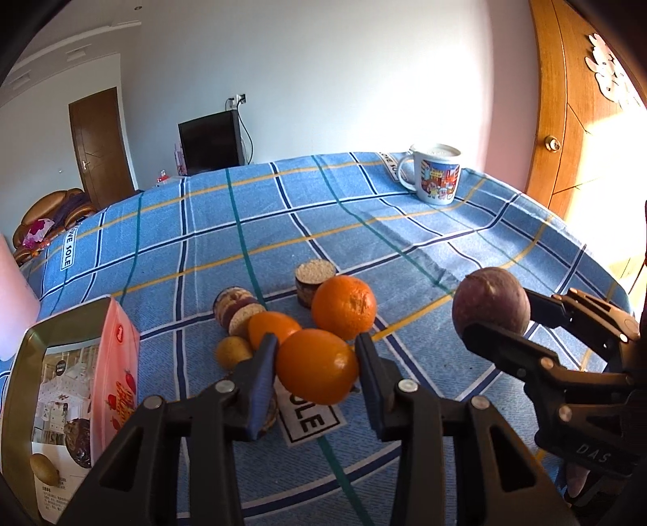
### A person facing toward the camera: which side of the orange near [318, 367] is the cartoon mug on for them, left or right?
Left

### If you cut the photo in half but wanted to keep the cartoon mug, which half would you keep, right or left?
Right

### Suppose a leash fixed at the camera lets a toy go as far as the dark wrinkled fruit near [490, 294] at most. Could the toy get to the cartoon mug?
No

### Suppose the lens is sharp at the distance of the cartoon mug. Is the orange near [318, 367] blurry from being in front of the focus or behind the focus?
In front of the focus

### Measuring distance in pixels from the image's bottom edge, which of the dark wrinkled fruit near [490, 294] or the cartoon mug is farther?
The cartoon mug

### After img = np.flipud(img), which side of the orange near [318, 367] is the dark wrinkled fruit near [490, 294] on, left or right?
Right

